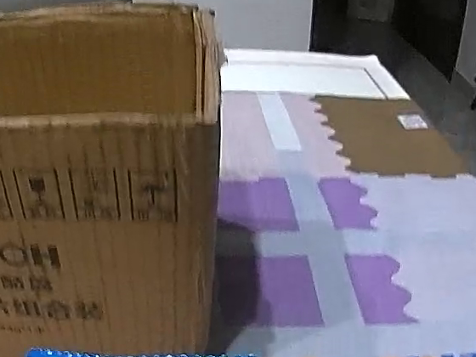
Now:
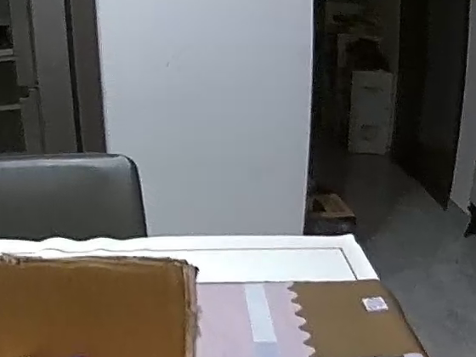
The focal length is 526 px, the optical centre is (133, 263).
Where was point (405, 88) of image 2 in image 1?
out of view
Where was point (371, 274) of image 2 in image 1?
[401, 93]
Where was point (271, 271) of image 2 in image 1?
[287, 83]
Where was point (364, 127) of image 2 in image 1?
out of view
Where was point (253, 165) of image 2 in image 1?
[252, 9]
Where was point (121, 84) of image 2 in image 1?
out of view
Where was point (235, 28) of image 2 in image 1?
out of view
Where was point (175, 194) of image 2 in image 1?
hidden
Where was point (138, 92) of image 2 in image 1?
out of view
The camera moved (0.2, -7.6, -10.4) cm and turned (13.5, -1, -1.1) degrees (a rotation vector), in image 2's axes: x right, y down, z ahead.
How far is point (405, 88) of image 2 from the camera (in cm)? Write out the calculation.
Match in image 1: out of view, so can't triangulate
Depth ≈ 294.9 cm
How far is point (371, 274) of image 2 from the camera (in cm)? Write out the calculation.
Match in image 1: (401, 93)
Lens distortion: too large to triangulate
Depth ≈ 65.9 cm
